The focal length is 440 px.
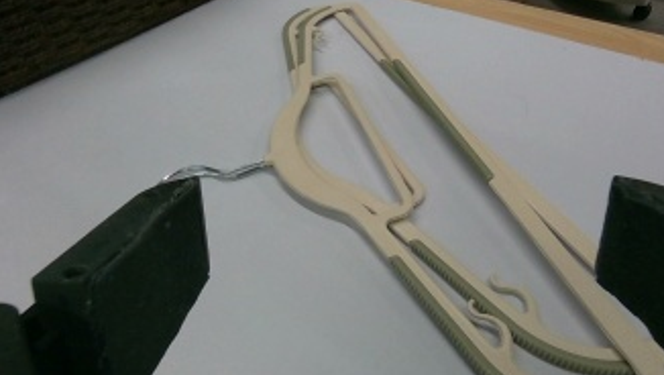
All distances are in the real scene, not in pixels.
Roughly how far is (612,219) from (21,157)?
37.6 centimetres

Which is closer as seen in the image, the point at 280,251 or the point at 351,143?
the point at 280,251

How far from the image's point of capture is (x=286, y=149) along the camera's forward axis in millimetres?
301

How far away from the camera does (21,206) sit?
0.976 ft

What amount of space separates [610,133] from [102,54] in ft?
1.468

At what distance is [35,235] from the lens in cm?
27.9

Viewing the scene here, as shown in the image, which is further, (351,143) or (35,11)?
(35,11)

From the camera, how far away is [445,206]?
260 mm

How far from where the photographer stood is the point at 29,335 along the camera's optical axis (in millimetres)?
62

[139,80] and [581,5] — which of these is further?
[581,5]

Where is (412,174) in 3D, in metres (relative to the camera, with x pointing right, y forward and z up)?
(0.052, 0.280, 0.009)

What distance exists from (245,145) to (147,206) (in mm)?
240

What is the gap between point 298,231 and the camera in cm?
25.9

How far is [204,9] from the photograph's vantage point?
0.490 meters

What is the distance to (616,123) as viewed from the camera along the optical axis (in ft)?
0.964

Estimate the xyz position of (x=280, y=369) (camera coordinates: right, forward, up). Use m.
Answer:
(-0.023, 0.205, -0.082)

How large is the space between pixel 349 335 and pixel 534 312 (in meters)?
0.089

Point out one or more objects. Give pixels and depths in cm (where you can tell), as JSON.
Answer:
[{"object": "stacked hangers", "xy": [390, 176]}, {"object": "wicker basket", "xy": [53, 5], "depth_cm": 39.0}]
